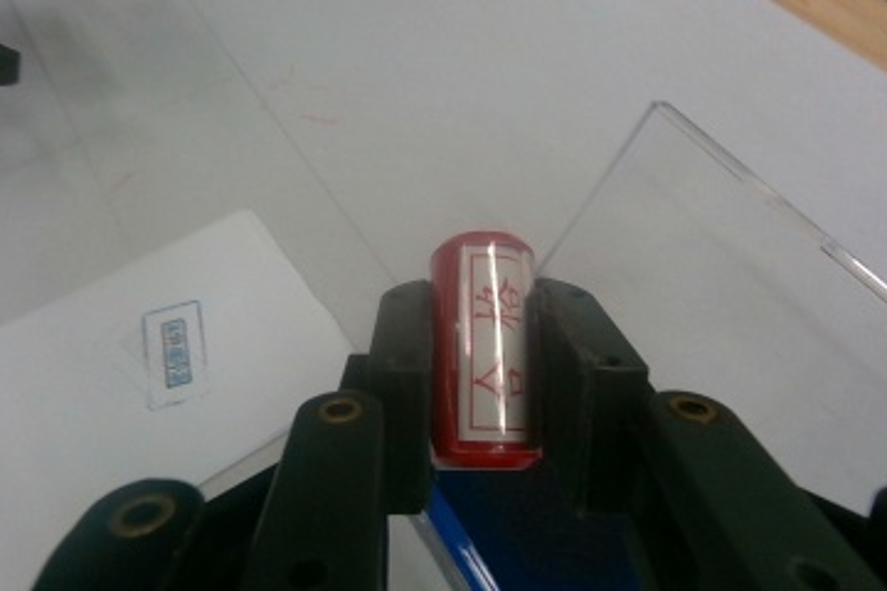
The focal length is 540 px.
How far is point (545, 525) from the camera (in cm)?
17.3
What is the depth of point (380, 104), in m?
0.287
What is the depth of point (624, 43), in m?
0.314
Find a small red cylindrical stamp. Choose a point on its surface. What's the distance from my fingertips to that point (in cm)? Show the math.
Where the fingertips would meet: at (477, 326), depth ≈ 11.2 cm
Small red cylindrical stamp: at (484, 259), depth ≈ 9.4 cm
Ahead = object depth − fingertip depth = 9.4 − 11.2 = -1.8 cm
Right of the fingertips ≈ 0.0 cm
Down from the fingertips ≈ -1.3 cm
Distance = √(ahead² + right² + down²) = √((-1.8)² + 0.0² + (-1.3)²) = 2.2 cm
